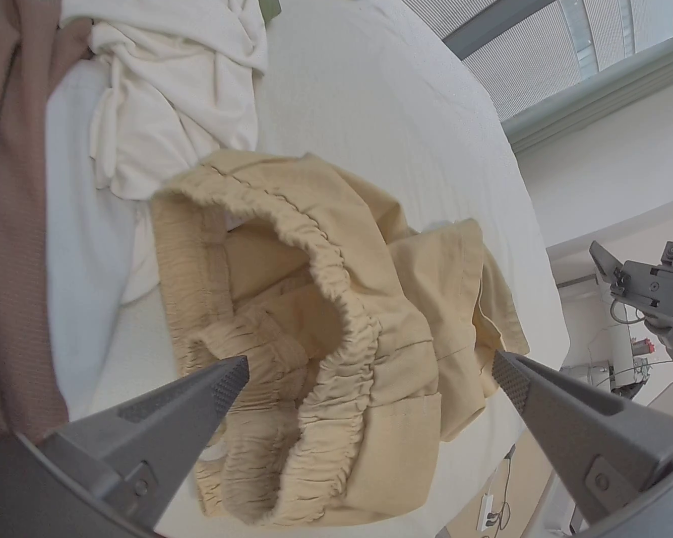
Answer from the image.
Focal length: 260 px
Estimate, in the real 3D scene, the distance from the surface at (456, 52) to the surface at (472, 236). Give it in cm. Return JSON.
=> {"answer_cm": 138.3}
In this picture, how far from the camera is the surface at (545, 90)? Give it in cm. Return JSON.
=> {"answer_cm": 110.1}
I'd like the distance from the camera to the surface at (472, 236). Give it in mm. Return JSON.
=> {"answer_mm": 194}
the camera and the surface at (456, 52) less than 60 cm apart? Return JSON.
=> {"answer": false}
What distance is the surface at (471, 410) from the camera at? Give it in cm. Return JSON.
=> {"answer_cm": 13.6}
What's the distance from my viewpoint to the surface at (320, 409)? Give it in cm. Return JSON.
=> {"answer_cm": 8.8}
